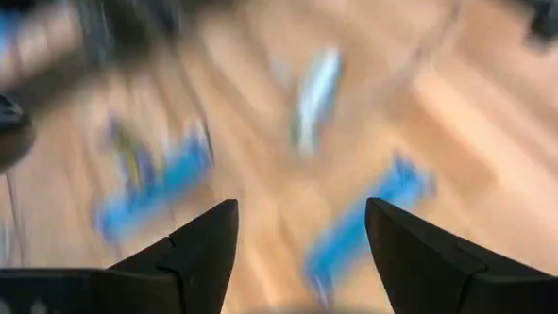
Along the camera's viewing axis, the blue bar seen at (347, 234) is 10.2 in out.
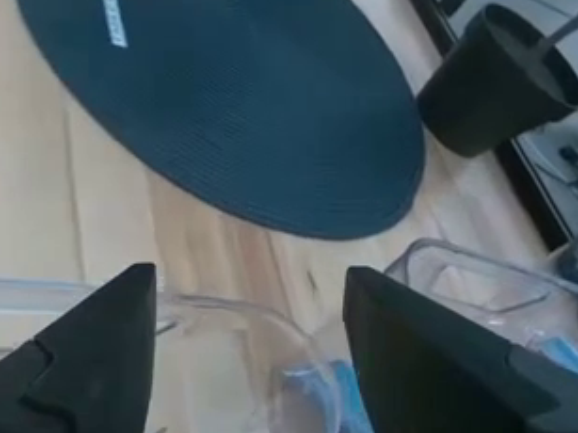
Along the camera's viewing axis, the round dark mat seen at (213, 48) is 17.5 in out.
